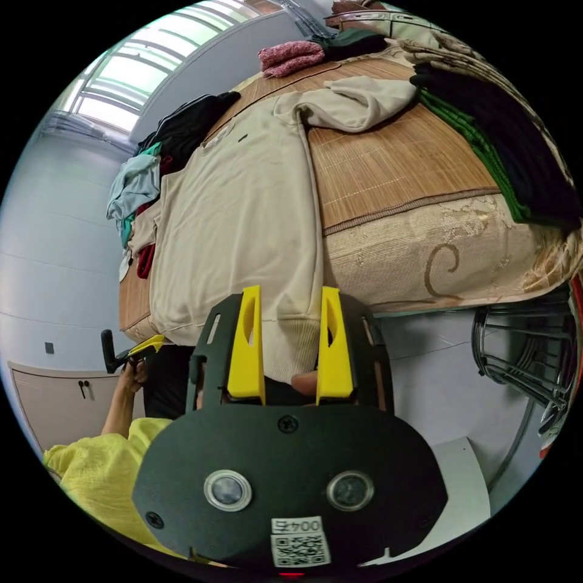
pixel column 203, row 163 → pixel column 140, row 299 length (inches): 30
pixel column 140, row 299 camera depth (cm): 70
